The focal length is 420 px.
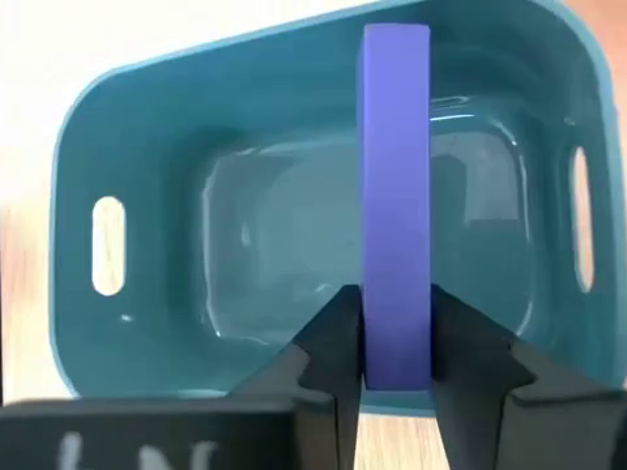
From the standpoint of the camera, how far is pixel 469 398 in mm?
69

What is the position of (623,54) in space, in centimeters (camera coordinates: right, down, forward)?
(9.7, -5.7, 12.1)

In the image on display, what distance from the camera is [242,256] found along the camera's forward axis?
0.567 ft

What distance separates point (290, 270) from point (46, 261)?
143 millimetres

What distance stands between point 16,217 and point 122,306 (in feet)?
0.431

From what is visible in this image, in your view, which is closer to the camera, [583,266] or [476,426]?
[476,426]

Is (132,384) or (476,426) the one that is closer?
(476,426)

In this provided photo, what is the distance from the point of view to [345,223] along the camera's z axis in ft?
0.508

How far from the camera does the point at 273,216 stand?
16.9 cm

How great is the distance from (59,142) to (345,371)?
117 millimetres

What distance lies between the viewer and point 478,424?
0.216ft

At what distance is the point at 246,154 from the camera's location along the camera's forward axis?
0.173 metres

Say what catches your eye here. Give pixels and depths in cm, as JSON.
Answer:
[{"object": "blue tray", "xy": [133, 118], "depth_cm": 14.6}, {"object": "purple block", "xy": [396, 196], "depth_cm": 8.0}]

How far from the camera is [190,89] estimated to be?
0.452ft

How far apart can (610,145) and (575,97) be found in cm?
2.1

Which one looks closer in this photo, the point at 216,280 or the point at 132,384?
the point at 132,384

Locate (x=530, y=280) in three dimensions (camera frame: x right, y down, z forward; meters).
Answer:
(0.069, 0.014, 0.127)

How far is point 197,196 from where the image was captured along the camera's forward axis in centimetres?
17.9
